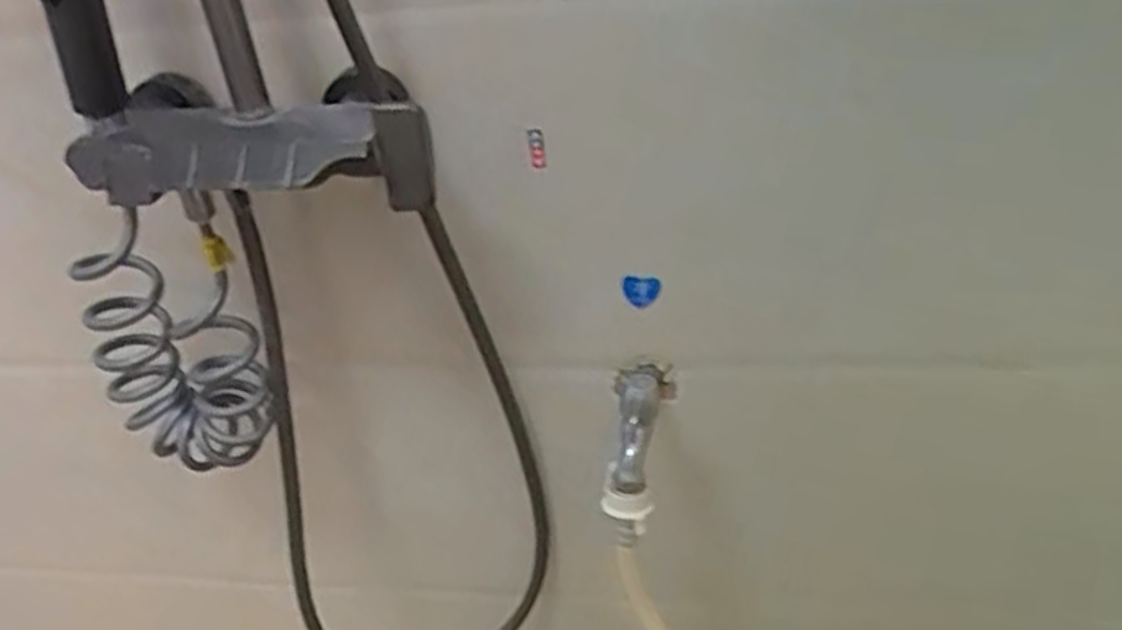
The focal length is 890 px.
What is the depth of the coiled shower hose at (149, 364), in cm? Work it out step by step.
Endpoints: (125, 209), (230, 467)
Physical span ≈ 21.5 cm
Apparent span = √((230 - 125)² + (467 - 209)²) = 279 px
Distance from the camera = focal length × physical span / apparent span = 890 × 21.5 / 279 = 68.6 cm
